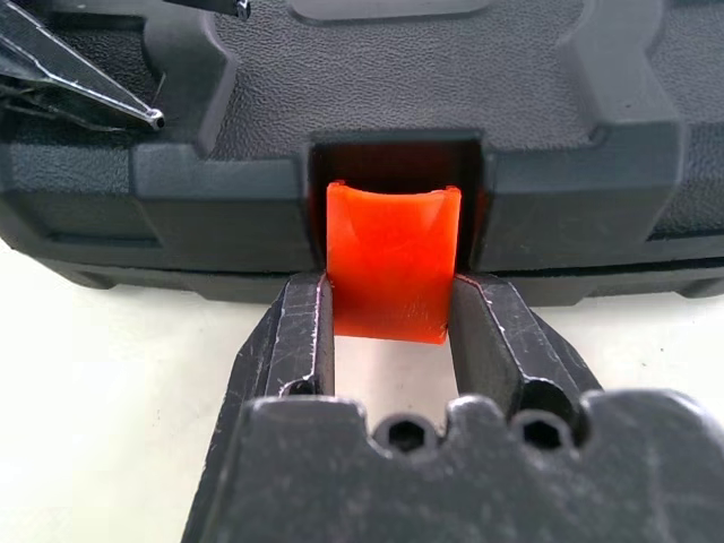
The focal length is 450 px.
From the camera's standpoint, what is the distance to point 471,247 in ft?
0.333

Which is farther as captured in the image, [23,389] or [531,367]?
[23,389]

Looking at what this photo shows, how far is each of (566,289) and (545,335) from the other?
51 mm

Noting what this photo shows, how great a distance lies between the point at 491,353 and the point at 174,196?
7.0 cm

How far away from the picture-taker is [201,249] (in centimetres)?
10.8

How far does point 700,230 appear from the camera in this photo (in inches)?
3.90

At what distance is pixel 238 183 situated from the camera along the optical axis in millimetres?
92

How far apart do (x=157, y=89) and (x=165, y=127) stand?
0.047 ft

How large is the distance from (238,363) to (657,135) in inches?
3.46

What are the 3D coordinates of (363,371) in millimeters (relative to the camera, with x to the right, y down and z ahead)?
(2, 29, 127)

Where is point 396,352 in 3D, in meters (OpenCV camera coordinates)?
(0.011, 0.024, 0.129)

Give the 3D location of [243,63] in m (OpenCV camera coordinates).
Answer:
(-0.028, -0.051, 0.111)

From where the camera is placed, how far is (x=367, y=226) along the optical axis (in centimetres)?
9.3

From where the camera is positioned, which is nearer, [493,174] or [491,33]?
[493,174]

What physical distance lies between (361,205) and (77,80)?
62 mm

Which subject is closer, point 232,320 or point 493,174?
point 493,174

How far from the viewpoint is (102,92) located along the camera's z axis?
0.090 m

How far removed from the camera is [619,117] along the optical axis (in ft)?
0.294

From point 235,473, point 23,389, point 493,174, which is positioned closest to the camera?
point 235,473

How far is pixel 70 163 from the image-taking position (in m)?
0.098

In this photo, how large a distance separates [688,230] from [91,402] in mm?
161

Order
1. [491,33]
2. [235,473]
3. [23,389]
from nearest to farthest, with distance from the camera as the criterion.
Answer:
[235,473], [491,33], [23,389]

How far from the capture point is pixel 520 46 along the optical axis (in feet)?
0.348
